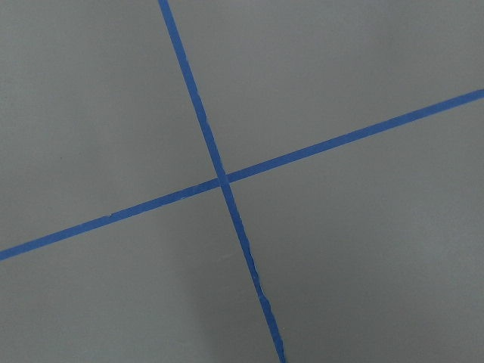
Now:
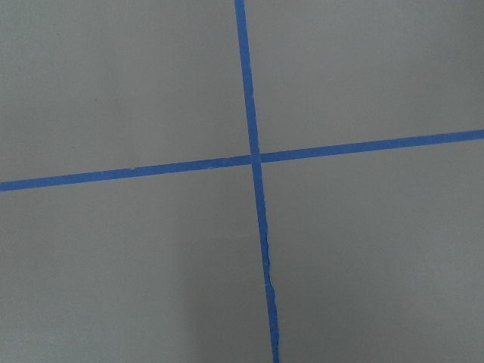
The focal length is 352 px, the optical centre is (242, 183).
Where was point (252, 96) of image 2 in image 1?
[206, 122]
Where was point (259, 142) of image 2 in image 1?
[222, 164]
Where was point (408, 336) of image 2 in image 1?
[405, 316]
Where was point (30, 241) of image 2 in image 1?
[28, 304]
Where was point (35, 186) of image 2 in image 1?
[21, 251]
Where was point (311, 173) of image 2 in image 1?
[278, 182]
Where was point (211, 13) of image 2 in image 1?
[151, 53]
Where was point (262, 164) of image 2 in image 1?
[230, 184]
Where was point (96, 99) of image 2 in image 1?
[61, 157]
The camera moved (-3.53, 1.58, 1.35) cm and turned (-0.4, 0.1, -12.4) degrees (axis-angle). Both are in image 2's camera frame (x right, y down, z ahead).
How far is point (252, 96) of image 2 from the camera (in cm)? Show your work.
In image 1: (206, 122)
Lens distortion: small
With the camera's turn undone = (206, 122) rotated by (0.4, -0.1, 12.4) degrees = (220, 113)
Parallax in x = 220 − 252 = -32 px
Pixels from centre = 220 − 242 = -22 px
Depth = (focal length × move right − pixels from centre × move ahead) ÷ parallax = (352 × (-3.53) − (-22) × 1.35) ÷ (-32) = (-1242.56 − (-29.7)) ÷ (-32) = -1212.86 ÷ (-32) = 37.9 cm
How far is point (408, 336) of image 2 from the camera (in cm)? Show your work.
In image 1: (405, 316)
Lens distortion: small
With the camera's turn undone = (405, 316) rotated by (0.4, -0.1, 12.4) degrees = (372, 345)
Parallax in x = 372 − 408 = -36 px
Pixels from centre = 372 − 242 = 130 px
Depth = (focal length × move right − pixels from centre × move ahead) ÷ parallax = (352 × (-3.53) − 130 × 1.35) ÷ (-36) = (-1242.56 − 175.5) ÷ (-36) = -1418.06 ÷ (-36) = 39.4 cm
